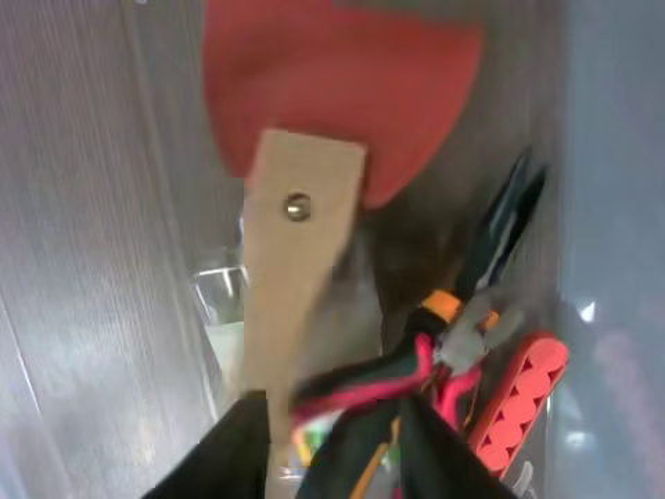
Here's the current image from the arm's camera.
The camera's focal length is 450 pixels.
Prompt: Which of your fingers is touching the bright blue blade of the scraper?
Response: The scraper's blade is red, not blue, and neither of your fingers is touching it.

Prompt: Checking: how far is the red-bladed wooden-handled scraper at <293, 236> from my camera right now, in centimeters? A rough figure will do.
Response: The camera is 15 cm from the red-bladed wooden-handled scraper at <293, 236>.

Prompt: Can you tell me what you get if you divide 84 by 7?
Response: Dividing 84 by 7 gives 12.

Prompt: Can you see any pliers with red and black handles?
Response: Yes, you can.

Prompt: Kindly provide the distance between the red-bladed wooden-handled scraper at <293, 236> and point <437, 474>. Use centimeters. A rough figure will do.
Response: Best guess: 9 cm.

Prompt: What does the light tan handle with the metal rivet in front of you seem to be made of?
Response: It seems to be made of wood.

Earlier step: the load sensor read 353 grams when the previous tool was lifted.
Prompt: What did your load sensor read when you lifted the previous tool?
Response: 353 grams

